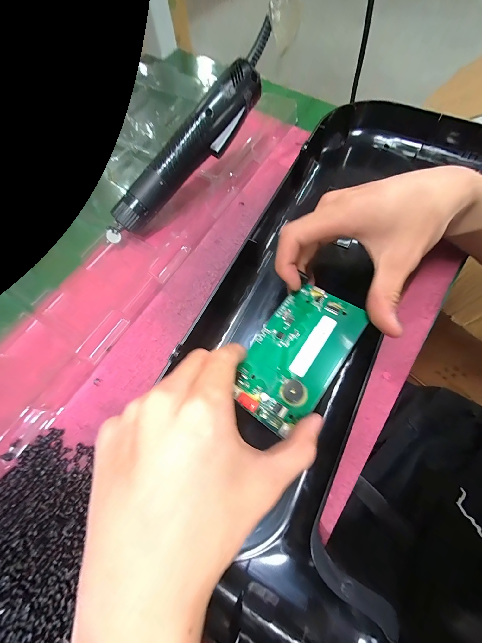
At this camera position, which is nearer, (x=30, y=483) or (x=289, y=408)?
(x=289, y=408)

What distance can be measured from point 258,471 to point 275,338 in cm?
9.2

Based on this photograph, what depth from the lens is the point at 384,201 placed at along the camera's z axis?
16.5cm

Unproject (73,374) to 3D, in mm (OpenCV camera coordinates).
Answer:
(-155, 49, 234)

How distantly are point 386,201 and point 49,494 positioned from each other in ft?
1.052

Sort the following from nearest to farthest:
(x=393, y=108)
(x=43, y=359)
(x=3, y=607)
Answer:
(x=3, y=607) < (x=43, y=359) < (x=393, y=108)

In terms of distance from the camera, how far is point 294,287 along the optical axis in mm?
194

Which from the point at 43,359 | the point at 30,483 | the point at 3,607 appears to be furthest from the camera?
the point at 43,359

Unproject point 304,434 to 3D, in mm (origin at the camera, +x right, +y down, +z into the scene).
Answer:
(37, 66, 148)

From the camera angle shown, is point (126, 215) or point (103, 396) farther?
point (126, 215)

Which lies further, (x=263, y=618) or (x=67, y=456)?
(x=67, y=456)

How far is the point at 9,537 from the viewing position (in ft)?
0.572

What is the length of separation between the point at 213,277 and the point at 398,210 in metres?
0.169

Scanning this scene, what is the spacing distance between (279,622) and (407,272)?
24.1 cm

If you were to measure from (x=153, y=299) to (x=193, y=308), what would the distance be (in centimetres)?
4.3

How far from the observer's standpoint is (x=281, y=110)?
0.347 m

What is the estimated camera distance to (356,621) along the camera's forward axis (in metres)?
0.157

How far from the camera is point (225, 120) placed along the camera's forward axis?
247mm

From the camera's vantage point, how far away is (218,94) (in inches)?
9.36

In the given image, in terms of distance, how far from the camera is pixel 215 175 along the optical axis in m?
0.300

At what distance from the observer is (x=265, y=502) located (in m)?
0.124

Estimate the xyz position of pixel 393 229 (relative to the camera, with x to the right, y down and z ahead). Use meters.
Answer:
(0.101, -0.061, 0.167)

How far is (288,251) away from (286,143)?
241mm
